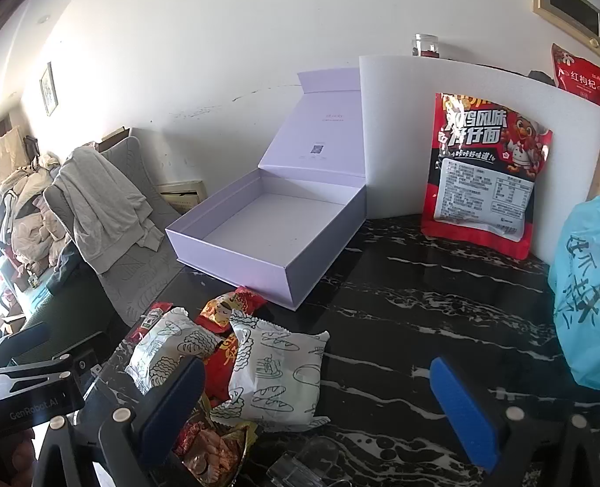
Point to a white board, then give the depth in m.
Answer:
[390, 127], 0.322 m

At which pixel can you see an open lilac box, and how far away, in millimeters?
(272, 232), 402 millimeters

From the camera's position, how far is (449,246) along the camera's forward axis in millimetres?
326

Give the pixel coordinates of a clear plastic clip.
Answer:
[307,482]

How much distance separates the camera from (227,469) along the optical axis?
0.127 meters

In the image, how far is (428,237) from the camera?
348 millimetres

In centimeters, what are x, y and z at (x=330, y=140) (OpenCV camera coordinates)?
(5.1, -18.1, 44.6)

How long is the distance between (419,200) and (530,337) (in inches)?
9.90

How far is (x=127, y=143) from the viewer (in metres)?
0.832

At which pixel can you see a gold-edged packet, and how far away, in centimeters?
(215,456), 13.1 centimeters

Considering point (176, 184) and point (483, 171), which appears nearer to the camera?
point (483, 171)

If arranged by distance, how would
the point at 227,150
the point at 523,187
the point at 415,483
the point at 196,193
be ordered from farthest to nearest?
the point at 196,193
the point at 227,150
the point at 523,187
the point at 415,483

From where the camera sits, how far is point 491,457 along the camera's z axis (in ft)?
0.133

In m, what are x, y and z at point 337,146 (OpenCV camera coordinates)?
(0.060, -0.166, 0.435)

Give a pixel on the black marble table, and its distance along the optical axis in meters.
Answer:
[407, 307], 0.258 meters

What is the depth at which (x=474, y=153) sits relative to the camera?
26.8 centimetres

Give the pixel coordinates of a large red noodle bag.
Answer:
(486, 171)

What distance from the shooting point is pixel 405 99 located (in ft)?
0.964

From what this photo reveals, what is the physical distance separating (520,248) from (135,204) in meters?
1.055

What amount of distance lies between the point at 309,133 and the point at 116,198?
2.327 ft

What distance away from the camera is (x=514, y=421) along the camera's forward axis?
0.045 metres

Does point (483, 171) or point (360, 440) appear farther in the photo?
point (483, 171)

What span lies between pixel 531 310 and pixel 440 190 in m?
0.196
